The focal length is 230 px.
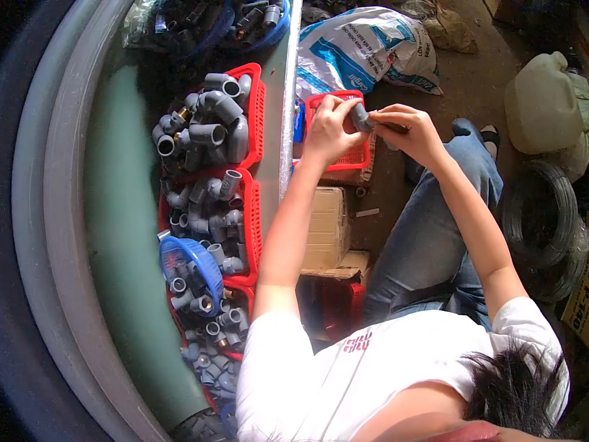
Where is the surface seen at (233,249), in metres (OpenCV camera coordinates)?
(-0.118, 0.055, 0.425)

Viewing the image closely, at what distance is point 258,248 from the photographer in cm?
42.0

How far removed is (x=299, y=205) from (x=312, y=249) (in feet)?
1.290

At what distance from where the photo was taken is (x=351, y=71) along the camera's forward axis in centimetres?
74.3

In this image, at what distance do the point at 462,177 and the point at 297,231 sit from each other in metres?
0.284

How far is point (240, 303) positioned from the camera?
1.446 feet

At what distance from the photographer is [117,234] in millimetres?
420

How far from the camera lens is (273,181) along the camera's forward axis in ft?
1.382

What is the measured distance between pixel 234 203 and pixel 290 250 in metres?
0.130

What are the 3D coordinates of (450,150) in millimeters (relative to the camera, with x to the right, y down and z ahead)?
(275, -129, 318)

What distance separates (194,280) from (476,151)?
0.585 metres

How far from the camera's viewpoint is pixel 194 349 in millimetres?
464

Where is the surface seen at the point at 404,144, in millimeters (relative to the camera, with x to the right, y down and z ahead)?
(169, -120, 309)

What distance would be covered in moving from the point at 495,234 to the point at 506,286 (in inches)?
3.40

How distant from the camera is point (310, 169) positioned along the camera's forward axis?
0.359m

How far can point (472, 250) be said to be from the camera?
0.941 ft

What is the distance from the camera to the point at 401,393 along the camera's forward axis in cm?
15.2
